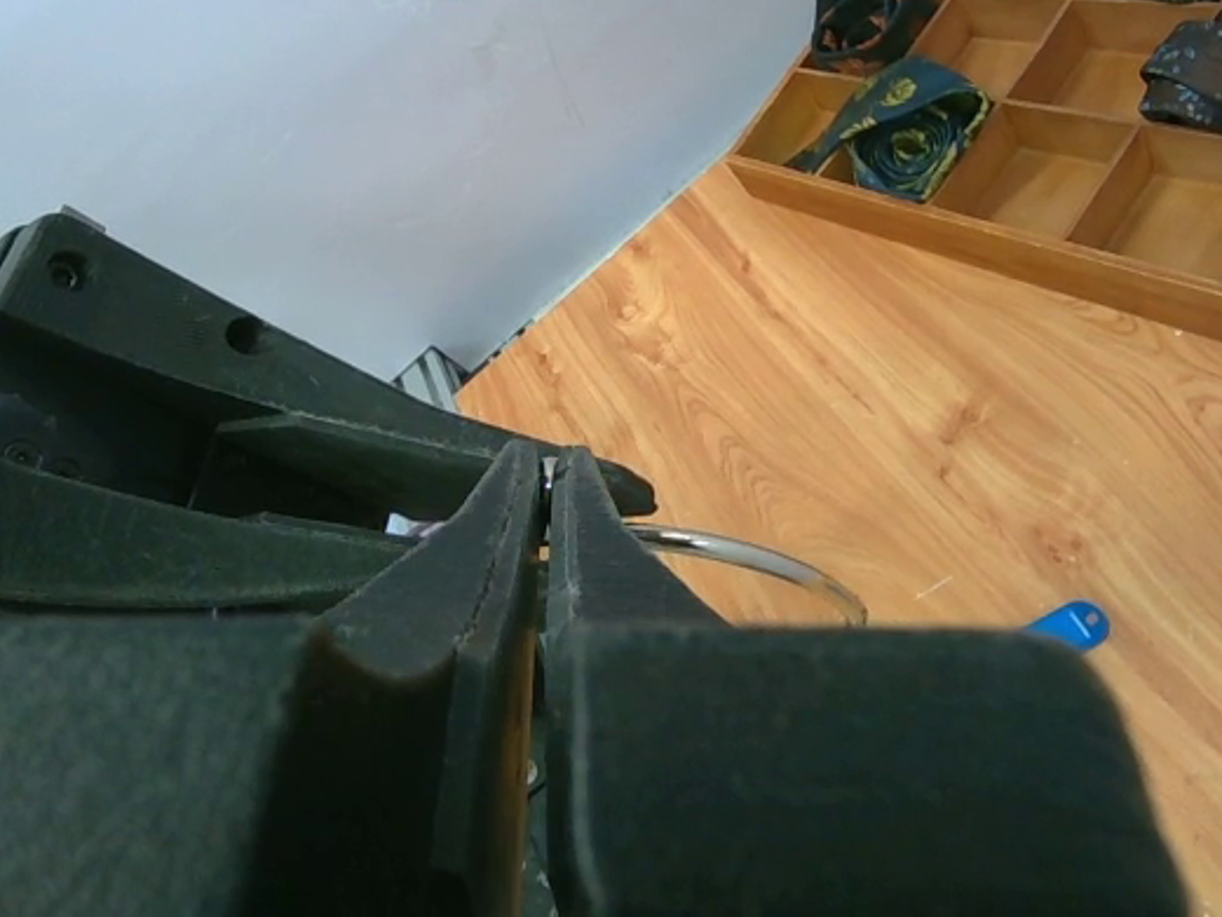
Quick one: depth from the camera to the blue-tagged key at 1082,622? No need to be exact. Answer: It's roughly 43 centimeters from the lens.
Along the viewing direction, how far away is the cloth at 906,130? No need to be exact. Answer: I'd estimate 58 centimeters.
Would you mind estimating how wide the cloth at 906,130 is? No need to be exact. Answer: Approximately 9 centimeters.
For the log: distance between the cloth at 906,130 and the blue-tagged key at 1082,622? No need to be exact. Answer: Looks like 31 centimeters.
